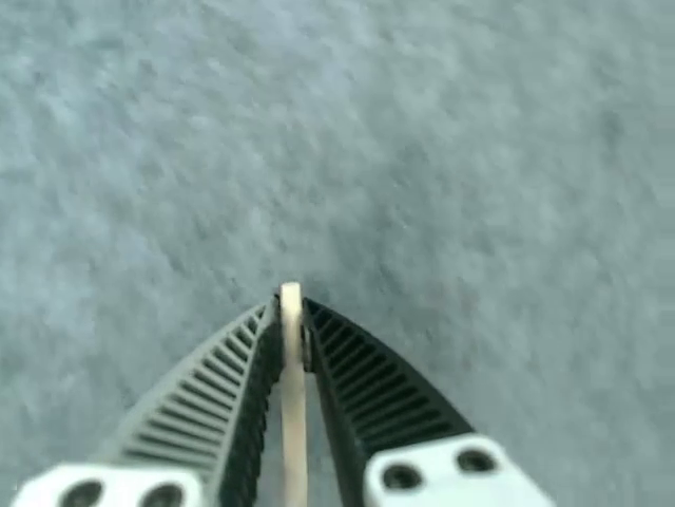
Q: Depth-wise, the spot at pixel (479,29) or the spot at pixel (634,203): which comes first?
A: the spot at pixel (479,29)
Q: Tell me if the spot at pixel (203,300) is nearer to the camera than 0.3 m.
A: yes
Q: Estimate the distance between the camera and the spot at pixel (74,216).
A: roughly 0.11 m
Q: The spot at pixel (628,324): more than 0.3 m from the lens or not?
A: no
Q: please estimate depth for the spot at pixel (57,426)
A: roughly 0.12 m
